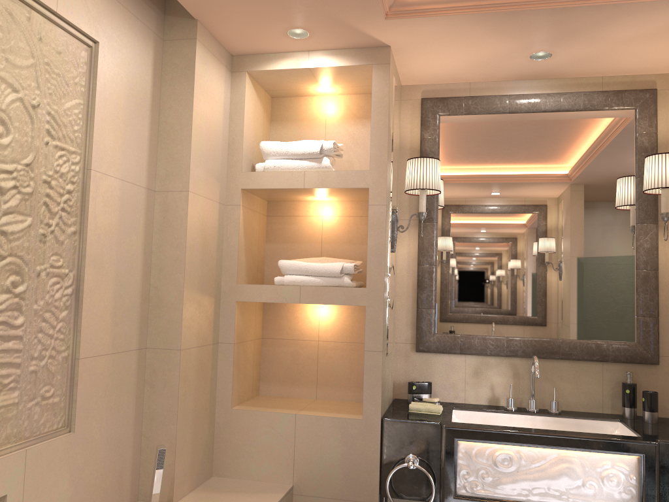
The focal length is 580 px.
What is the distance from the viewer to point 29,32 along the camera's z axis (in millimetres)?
1722

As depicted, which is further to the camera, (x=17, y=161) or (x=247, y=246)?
(x=247, y=246)

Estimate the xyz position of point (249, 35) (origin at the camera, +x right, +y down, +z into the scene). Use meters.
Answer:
(-0.37, -0.94, 2.54)

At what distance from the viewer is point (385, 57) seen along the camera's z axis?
8.55ft

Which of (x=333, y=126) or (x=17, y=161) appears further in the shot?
(x=333, y=126)

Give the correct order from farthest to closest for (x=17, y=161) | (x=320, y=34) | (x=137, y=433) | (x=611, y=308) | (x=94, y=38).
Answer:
(x=611, y=308) → (x=320, y=34) → (x=137, y=433) → (x=94, y=38) → (x=17, y=161)

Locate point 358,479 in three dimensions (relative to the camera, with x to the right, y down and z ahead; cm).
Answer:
(10, 98, 249)

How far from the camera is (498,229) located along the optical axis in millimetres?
2905

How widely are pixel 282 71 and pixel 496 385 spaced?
1845mm

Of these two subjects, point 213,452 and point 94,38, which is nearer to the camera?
point 94,38

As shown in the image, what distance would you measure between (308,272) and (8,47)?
4.77ft

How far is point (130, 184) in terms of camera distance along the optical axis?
7.24 ft

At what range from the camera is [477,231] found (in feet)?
9.61

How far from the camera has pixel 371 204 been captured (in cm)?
257

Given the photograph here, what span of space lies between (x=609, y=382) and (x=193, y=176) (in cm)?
214

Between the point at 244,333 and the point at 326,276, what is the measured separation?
50cm

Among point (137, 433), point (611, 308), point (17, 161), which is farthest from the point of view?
point (611, 308)

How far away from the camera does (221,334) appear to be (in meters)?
2.67

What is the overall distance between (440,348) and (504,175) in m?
0.93

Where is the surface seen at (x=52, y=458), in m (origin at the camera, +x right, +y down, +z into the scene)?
(-0.88, 0.65, 1.81)

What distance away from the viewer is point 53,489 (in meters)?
1.82

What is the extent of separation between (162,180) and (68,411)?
96 centimetres

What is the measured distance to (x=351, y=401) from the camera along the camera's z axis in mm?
2893
